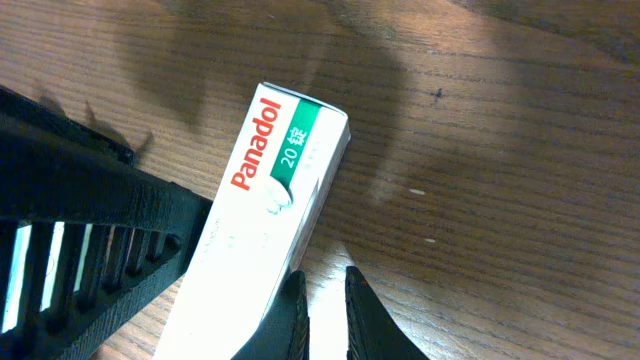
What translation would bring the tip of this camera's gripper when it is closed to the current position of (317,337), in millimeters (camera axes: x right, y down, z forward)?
(0, 27, 31)

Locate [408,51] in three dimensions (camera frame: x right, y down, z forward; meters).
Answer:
(0.034, -0.047, 0.120)

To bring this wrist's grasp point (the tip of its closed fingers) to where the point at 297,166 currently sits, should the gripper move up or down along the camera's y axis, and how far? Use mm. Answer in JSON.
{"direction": "up", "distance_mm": 38}

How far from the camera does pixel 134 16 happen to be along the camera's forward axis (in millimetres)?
156

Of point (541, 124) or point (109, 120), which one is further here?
point (109, 120)

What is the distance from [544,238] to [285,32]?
4.82 inches

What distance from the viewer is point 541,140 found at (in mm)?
107

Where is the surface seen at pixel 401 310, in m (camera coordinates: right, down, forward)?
(0.031, 0.048, 0.118)

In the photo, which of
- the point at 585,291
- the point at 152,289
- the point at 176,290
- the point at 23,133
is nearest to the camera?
the point at 23,133

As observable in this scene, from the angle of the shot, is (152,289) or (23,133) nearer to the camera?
(23,133)

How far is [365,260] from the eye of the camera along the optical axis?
122 mm

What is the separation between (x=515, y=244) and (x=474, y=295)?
0.073ft

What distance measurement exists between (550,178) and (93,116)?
0.651ft

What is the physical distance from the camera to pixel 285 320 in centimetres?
6.6

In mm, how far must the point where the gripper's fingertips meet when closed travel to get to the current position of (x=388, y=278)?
36

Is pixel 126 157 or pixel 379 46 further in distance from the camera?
pixel 126 157

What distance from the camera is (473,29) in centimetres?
11.4

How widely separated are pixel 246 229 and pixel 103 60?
14.0 centimetres

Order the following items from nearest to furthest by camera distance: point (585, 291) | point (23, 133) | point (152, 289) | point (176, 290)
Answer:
point (23, 133), point (152, 289), point (585, 291), point (176, 290)

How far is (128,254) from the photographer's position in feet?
0.235

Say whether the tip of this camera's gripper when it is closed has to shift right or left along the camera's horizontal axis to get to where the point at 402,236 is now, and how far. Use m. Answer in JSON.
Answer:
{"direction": "right", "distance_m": 0.031}

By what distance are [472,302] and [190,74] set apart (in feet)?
0.481

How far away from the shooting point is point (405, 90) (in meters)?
0.120

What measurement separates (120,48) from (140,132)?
0.044 metres

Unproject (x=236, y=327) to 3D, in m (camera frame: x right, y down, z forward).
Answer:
(-0.019, 0.036, 0.078)

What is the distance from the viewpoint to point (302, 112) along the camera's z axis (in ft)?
0.249

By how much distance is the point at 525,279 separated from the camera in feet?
0.351
